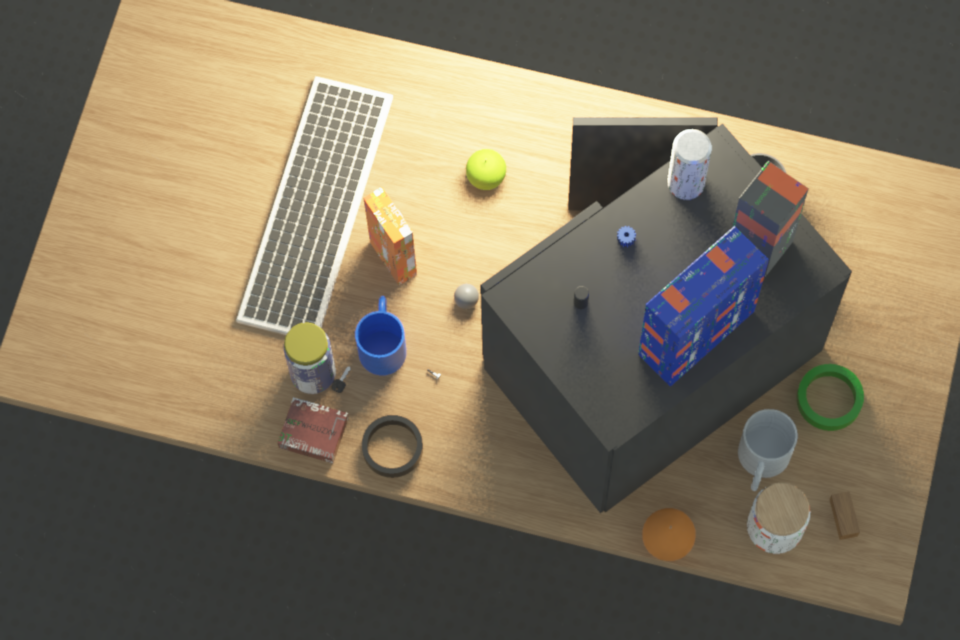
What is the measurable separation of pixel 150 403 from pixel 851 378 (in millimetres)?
1080

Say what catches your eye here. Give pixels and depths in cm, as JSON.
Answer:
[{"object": "block", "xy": [844, 515], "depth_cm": 358.4}, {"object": "mug", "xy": [767, 444], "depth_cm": 364.6}]

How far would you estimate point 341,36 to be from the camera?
3.896 metres

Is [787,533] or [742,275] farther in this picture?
[787,533]

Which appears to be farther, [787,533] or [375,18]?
[375,18]

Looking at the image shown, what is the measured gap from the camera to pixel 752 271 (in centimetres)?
318.2

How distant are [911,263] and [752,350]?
49.6 cm

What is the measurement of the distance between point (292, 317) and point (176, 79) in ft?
1.520

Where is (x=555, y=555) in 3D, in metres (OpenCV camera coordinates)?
(0.139, 0.433, 4.390)

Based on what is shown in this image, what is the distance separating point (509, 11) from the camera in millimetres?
4772

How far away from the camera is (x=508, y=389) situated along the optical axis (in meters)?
3.634

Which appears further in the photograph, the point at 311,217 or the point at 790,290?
the point at 311,217

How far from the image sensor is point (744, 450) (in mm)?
3581

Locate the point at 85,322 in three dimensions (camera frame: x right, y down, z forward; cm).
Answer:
(-61.7, 0.4, 373.1)

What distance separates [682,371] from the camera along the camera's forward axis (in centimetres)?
332.5

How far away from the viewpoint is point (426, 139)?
383.1 cm

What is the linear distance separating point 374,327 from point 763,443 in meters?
0.624

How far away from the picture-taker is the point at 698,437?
361.6 centimetres
